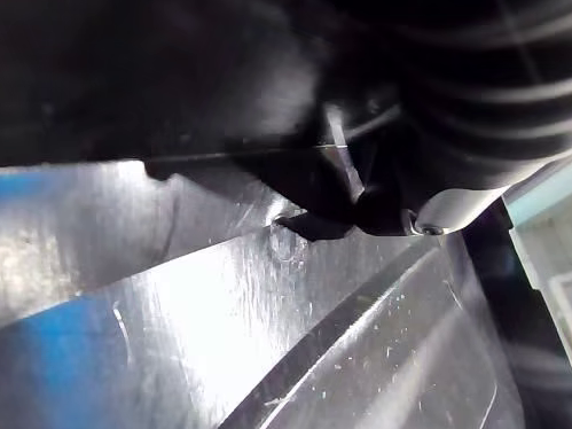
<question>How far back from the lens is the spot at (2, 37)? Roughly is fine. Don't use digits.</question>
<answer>five centimetres</answer>
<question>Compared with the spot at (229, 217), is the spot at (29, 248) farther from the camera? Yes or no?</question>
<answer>no</answer>
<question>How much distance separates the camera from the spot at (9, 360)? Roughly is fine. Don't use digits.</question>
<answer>six centimetres</answer>
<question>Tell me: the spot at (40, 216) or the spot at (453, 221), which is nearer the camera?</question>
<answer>the spot at (40, 216)</answer>
